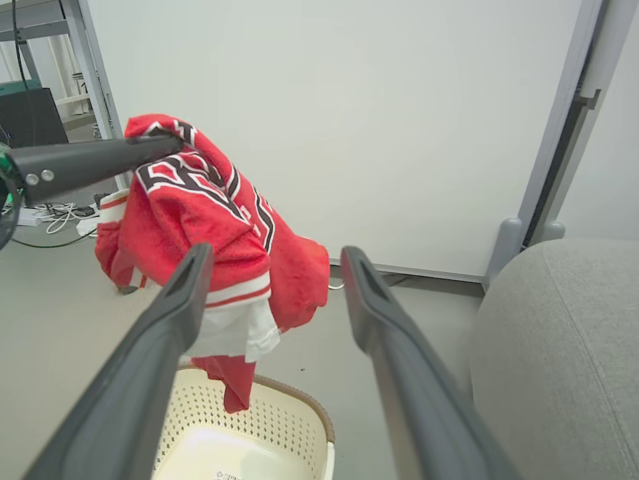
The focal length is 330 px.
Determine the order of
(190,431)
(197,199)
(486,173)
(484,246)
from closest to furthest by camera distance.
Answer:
(197,199) → (190,431) → (486,173) → (484,246)

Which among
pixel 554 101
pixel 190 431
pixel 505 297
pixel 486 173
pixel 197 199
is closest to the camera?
pixel 197 199

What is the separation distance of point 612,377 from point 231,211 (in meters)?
0.34

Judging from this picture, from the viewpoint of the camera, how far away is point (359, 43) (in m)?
0.61

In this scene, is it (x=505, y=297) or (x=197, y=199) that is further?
(x=505, y=297)

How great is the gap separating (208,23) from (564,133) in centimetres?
71.8

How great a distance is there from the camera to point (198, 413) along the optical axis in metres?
0.54

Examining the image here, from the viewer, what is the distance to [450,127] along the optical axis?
0.66 meters

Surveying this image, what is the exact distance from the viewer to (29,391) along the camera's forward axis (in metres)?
0.59

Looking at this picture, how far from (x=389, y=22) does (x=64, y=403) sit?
950mm

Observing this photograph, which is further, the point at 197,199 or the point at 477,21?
the point at 477,21

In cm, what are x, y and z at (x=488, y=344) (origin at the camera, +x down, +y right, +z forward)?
(14.7, 23.7, 48.5)

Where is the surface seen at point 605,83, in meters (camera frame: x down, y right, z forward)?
(-0.263, 0.481, 0.578)

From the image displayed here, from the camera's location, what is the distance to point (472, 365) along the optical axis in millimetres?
537

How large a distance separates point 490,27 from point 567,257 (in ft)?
1.31

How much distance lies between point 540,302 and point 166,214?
423 mm

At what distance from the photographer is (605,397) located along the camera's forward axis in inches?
10.99

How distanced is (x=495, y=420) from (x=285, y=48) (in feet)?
2.28

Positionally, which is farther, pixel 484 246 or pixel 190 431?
pixel 484 246

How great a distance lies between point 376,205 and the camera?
30.52 inches

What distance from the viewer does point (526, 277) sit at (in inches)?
17.69

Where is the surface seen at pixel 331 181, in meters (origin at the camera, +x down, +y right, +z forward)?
(-0.137, 0.025, 0.763)

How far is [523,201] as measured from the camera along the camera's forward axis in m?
0.71
